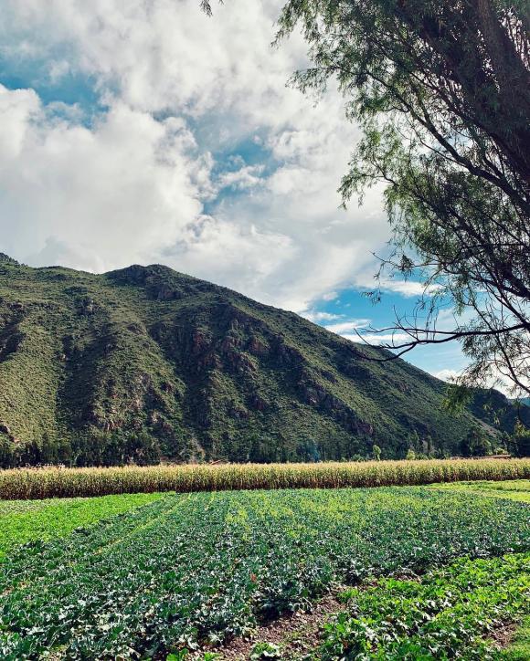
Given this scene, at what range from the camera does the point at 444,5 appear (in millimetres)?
5820

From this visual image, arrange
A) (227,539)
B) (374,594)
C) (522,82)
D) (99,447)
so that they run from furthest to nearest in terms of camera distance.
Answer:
(99,447) → (227,539) → (374,594) → (522,82)

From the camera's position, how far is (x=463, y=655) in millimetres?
5406

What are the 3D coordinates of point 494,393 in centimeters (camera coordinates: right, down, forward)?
(515, 142, 897)

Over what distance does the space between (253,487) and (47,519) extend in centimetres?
1906

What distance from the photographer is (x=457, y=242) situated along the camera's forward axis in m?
7.27

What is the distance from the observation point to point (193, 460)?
3034 inches

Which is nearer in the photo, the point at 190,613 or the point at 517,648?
the point at 517,648

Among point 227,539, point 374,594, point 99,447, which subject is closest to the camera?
point 374,594

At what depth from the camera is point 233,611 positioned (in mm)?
6797

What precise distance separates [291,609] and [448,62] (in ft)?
31.6

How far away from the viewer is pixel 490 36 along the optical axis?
546cm

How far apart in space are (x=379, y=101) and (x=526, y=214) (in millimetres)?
3455

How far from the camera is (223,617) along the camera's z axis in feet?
21.8

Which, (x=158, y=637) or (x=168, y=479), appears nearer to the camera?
(x=158, y=637)

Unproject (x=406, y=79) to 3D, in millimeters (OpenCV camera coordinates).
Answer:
(2388, -4244, 6777)

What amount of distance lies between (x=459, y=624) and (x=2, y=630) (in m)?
7.21

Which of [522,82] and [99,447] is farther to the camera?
[99,447]

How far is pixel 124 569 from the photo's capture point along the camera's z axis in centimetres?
966

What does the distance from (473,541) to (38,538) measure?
15110 mm

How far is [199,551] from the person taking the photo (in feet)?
37.5

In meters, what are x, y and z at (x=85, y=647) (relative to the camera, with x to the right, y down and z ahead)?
(-2.51, 4.43, 5.59)

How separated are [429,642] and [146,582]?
233 inches
